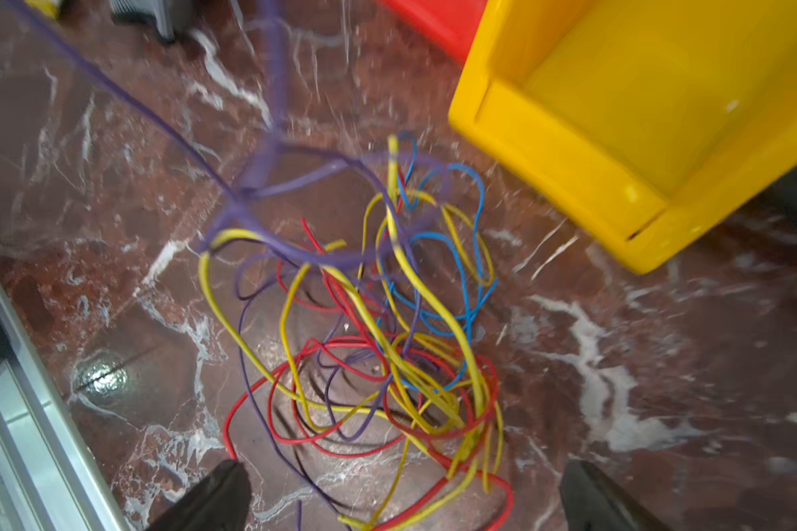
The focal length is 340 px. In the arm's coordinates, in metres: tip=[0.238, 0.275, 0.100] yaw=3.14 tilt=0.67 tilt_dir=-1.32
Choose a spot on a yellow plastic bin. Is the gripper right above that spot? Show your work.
Yellow plastic bin: at (650, 93)
Spot straight below the gripper: (439, 413)
Gap right in the image: about 0.120 m
Gap up in the image: about 0.162 m
Image right, in the arm's axes = (cos(yaw), sin(yaw)) = (cos(3.14), sin(3.14)) = (-1.000, 0.002)
Image up, in the arm's axes = (-sin(yaw), cos(yaw)) = (-0.002, -1.000)
Move = gap right * image right + gap up * image up = 0.120 * (-1.000, 0.002) + 0.162 * (-0.002, -1.000) = (-0.120, -0.162) m
New position = tip + move = (0.238, 0.275) + (-0.120, -0.162) = (0.118, 0.113) m
Distance to move = sqrt((-0.120)^2 + (-0.162)^2) = 0.202 m
Lined up (within 0.02 m)? 0.202 >= 0.02, so no
